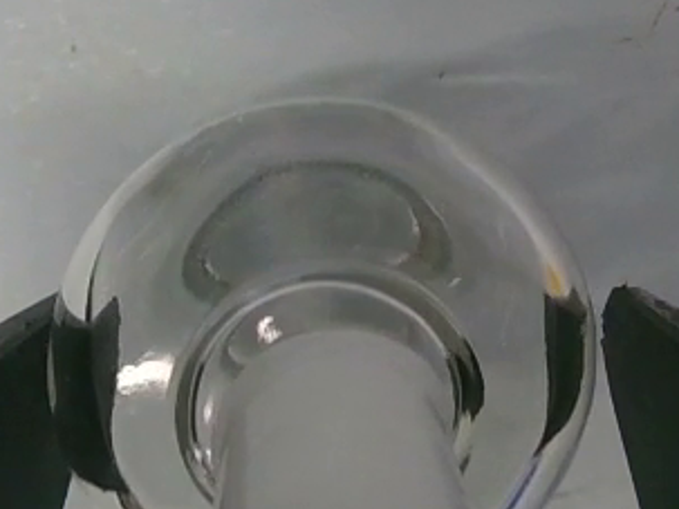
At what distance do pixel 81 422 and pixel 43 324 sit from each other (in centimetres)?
1.6

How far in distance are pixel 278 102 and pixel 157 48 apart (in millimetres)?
24

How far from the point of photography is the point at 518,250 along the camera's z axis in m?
0.134

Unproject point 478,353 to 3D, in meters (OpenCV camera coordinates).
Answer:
(0.020, 0.014, 0.130)

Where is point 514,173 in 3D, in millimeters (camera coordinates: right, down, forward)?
(33, -16, 167)

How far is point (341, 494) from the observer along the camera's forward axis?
0.086 m

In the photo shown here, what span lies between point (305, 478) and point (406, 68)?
94 mm

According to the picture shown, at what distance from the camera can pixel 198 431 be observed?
0.419 feet

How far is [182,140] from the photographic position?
0.163 meters

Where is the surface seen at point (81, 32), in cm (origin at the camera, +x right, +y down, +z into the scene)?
(-4.7, -4.0, 15.7)

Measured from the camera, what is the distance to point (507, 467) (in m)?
0.134

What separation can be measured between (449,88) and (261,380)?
0.254 ft

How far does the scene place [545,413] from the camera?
5.33 inches

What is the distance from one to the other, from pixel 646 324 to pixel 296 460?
0.062 metres

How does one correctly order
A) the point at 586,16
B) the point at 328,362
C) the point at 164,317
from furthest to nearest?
1. the point at 586,16
2. the point at 164,317
3. the point at 328,362

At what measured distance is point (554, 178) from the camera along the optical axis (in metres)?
0.168

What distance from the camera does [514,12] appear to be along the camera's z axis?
160mm

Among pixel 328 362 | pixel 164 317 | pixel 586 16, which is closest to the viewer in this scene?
pixel 328 362

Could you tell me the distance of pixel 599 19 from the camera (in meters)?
0.160

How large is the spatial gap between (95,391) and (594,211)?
3.89 inches

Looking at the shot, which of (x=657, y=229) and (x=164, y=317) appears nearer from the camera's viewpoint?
(x=164, y=317)

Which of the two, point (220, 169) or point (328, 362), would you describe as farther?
point (220, 169)

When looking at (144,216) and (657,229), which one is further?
(657,229)
